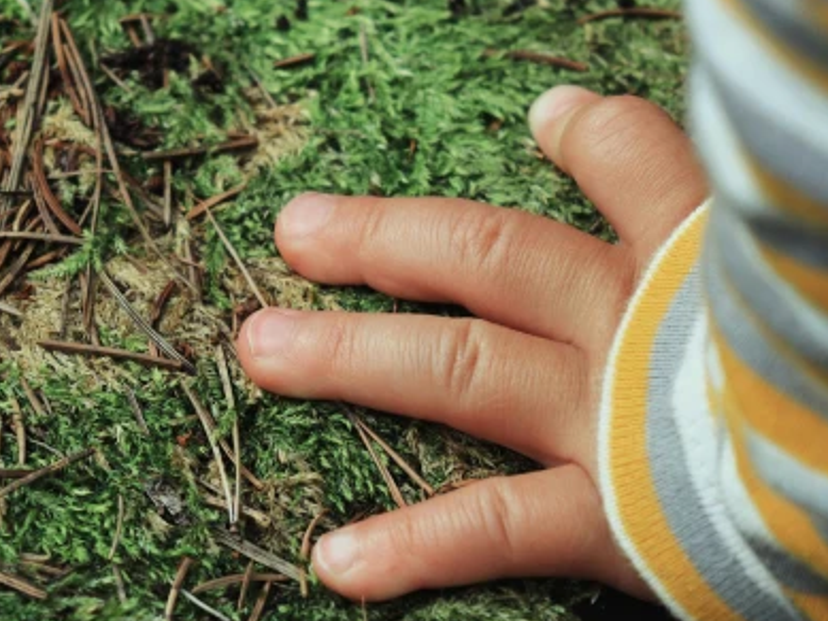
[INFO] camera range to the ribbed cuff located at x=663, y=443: 35.7 centimetres
